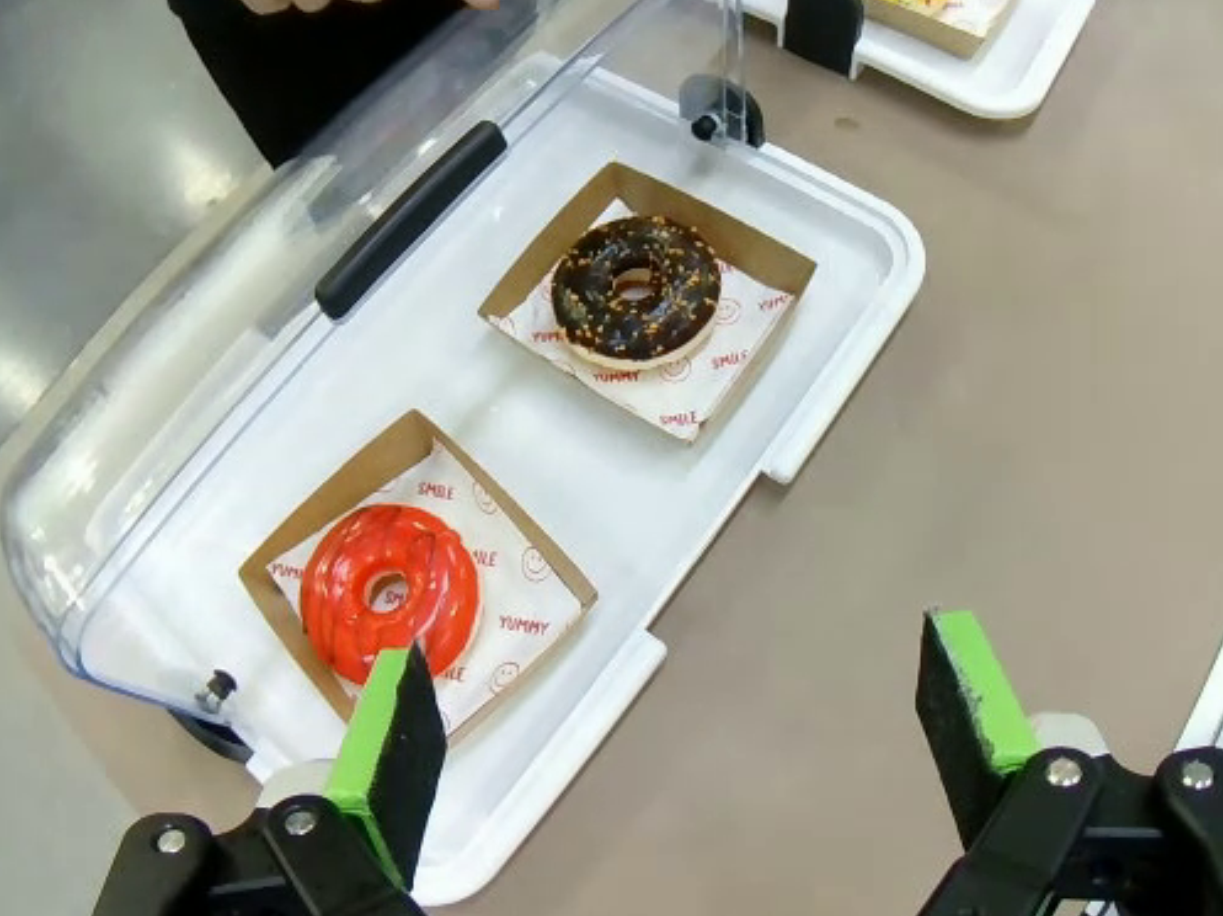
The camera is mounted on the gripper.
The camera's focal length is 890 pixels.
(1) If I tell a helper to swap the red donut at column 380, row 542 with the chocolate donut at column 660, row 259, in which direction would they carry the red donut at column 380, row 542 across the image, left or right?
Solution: right
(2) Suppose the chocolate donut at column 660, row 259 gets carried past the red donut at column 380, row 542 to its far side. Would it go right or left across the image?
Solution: left
